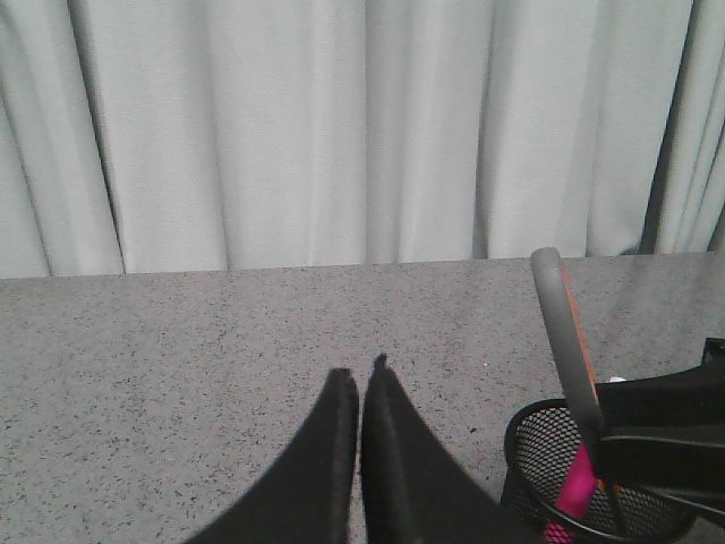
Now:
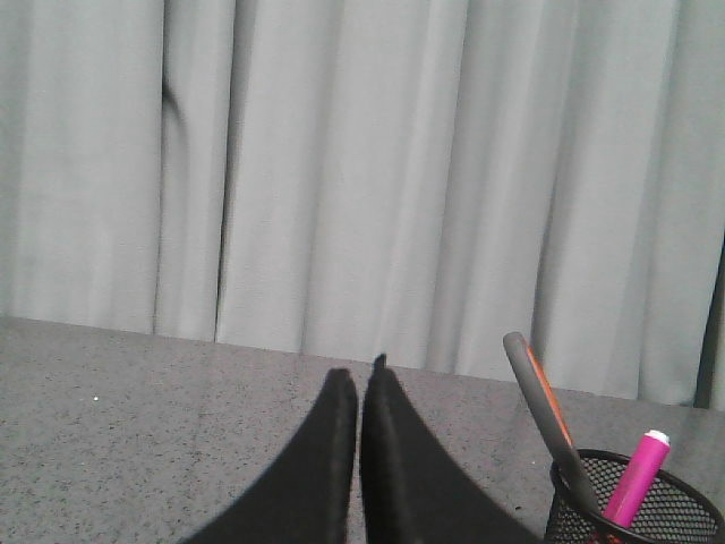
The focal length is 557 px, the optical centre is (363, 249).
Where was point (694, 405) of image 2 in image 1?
[640, 249]
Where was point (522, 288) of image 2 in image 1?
[463, 161]
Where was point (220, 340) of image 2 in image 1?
[130, 270]
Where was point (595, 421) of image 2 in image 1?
hidden
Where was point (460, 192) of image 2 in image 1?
[383, 58]
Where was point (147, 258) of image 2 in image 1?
[14, 193]
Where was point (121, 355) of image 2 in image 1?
[13, 315]
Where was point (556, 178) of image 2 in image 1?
[495, 25]
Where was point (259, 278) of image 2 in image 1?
[160, 196]
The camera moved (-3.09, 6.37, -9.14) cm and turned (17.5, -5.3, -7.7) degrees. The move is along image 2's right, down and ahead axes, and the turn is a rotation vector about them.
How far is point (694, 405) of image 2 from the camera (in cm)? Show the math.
Same point in image 1: (640, 249)
Lens distortion: small
Corrected for the turn = (640, 249) rotated by (-17.5, 5.3, 7.7) degrees = (712, 476)
Shift in y = 476 − 405 = 71 px
Pixels from centre = 476 − 249 = 227 px
Depth = (focal length × move down − pixels from centre × move ahead) ÷ shift = (557 × 6.37 − 227 × (-9.14)) ÷ 71 = (3548.09 − (-2074.78)) ÷ 71 = 5622.87 ÷ 71 = 79.2 cm
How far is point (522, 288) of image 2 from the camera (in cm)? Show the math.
Same point in image 1: (463, 161)
Lens distortion: small
Corrected for the turn = (463, 161) rotated by (-17.5, 5.3, 7.7) degrees = (517, 350)
Shift in y = 350 − 288 = 62 px
Pixels from centre = 350 − 249 = 101 px
Depth = (focal length × move down − pixels from centre × move ahead) ÷ shift = (557 × 6.37 − 101 × (-9.14)) ÷ 62 = (3548.09 − (-923.14)) ÷ 62 = 4471.23 ÷ 62 = 72.1 cm
